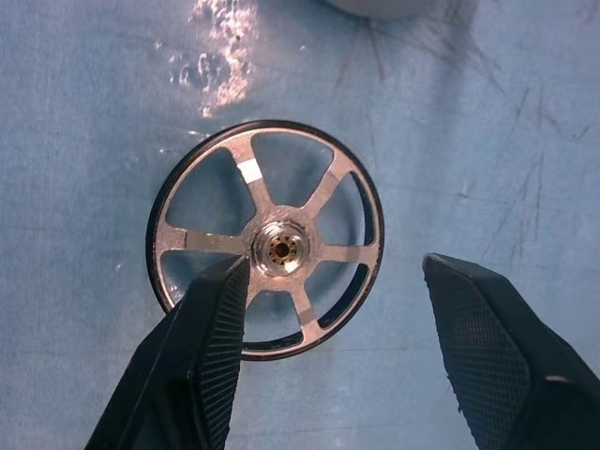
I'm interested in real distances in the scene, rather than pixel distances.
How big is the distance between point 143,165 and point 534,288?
22.7 cm

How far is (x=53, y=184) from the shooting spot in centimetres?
13.3

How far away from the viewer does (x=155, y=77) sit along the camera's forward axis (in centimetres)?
13.6

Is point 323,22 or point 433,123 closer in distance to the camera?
point 323,22

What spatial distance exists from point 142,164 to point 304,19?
0.086m

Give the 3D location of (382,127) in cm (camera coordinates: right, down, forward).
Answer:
(4.1, -4.5, 17.0)

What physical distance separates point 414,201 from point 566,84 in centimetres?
11.0

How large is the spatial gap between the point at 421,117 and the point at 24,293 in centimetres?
18.2

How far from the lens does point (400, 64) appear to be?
16.4 centimetres

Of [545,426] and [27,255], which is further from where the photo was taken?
[27,255]

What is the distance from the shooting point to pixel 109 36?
12.9 centimetres

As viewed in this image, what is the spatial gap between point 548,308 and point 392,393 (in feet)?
0.382

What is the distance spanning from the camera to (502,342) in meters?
0.067

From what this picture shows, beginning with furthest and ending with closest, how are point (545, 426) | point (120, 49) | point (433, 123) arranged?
point (433, 123) → point (120, 49) → point (545, 426)

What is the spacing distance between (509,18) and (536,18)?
0.70 inches

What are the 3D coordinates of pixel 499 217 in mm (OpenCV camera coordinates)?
(111, -5, 200)

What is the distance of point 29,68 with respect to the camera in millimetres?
124

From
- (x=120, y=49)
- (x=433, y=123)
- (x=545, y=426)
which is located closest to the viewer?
(x=545, y=426)

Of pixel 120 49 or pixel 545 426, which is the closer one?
pixel 545 426

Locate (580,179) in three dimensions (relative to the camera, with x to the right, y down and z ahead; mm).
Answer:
(167, -28, 214)

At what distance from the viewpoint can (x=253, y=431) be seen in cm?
17.8

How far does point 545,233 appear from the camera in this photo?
215 millimetres

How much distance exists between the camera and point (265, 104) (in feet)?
0.493
